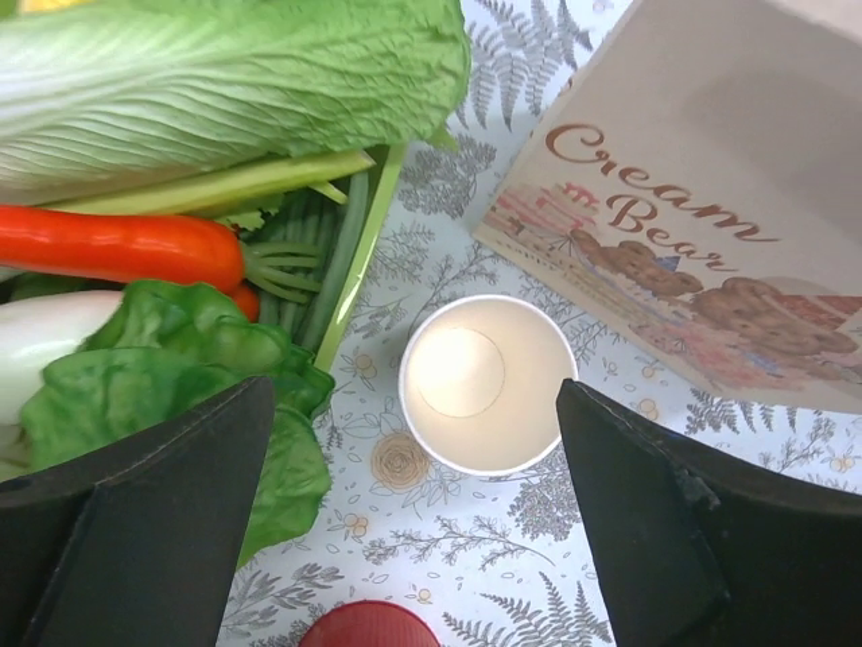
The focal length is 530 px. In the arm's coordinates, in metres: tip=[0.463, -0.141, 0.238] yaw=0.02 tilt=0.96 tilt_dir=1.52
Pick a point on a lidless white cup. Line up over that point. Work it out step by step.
Lidless white cup: pixel (489, 360)
Spot straight below the gripper: (398, 383)
Gap right in the image: about 0.067 m
Gap up in the image: about 0.014 m
Image right, in the arm's axes = (cos(yaw), sin(yaw)) = (cos(0.02), sin(0.02)) = (1.000, 0.020)
Image up, in the arm's axes = (-sin(yaw), cos(yaw)) = (-0.020, 1.000)
Move = gap right * image right + gap up * image up = 0.067 * (1.000, 0.020) + 0.014 * (-0.020, 1.000) = (0.067, 0.015) m
Target = tip + move = (0.463, -0.141) + (0.067, 0.015) = (0.530, -0.126) m
Distance to move = sqrt(0.067^2 + 0.015^2) = 0.069 m
Lined up before the move (within 0.02 m)? 0.069 >= 0.02, so no
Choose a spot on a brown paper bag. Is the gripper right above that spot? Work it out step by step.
Brown paper bag: pixel (680, 196)
Spot straight below the gripper: (398, 383)
Gap right in the image: about 0.092 m
Gap up in the image: about 0.066 m
Image right, in the arm's axes = (cos(yaw), sin(yaw)) = (cos(0.02), sin(0.02)) = (1.000, 0.020)
Image up, in the arm's axes = (-sin(yaw), cos(yaw)) = (-0.020, 1.000)
Move = gap right * image right + gap up * image up = 0.092 * (1.000, 0.020) + 0.066 * (-0.020, 1.000) = (0.091, 0.068) m
Target = tip + move = (0.463, -0.141) + (0.091, 0.068) = (0.554, -0.073) m
Distance to move = sqrt(0.091^2 + 0.068^2) = 0.114 m
Lined up (within 0.02 m)? 0.114 >= 0.02, so no
